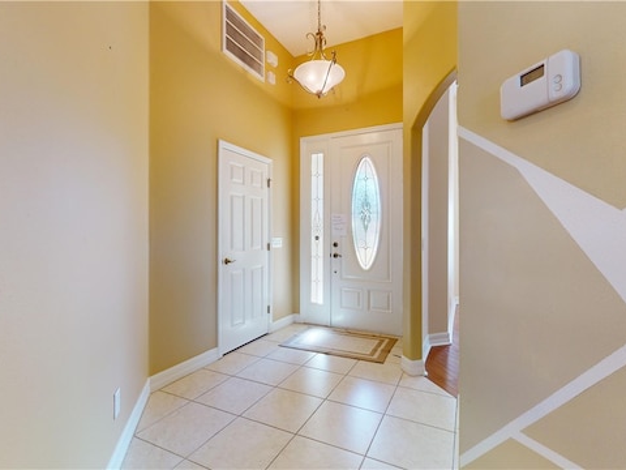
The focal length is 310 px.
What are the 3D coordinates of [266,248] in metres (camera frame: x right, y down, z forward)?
(-0.55, 0.17, 3.72)

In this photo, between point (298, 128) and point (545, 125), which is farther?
point (298, 128)

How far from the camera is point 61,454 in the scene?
1137 mm

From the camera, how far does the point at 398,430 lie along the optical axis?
6.23ft

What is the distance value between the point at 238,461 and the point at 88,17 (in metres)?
2.29

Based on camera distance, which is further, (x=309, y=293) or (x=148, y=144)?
(x=309, y=293)

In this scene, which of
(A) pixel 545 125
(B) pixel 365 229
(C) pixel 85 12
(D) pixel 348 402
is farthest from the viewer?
(B) pixel 365 229

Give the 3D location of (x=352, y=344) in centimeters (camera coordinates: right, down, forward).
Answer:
(44, 119, 335)

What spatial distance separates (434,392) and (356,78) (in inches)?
137

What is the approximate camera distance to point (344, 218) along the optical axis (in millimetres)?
3865

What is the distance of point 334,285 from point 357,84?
253cm

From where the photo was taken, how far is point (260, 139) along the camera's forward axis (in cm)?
362

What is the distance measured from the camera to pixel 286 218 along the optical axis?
4.09 m

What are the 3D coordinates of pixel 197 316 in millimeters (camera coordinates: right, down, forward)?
(-1037, 735, 2792)

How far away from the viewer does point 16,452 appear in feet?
3.00

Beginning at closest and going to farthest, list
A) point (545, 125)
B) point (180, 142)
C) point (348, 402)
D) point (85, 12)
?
point (545, 125) → point (85, 12) → point (348, 402) → point (180, 142)

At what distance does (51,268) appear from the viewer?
3.65 feet

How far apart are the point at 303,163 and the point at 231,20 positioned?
5.66ft

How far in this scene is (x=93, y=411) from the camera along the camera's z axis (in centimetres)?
139

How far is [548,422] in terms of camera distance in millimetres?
663

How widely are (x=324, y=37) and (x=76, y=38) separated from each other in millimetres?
3132

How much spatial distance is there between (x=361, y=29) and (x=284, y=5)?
0.93 m
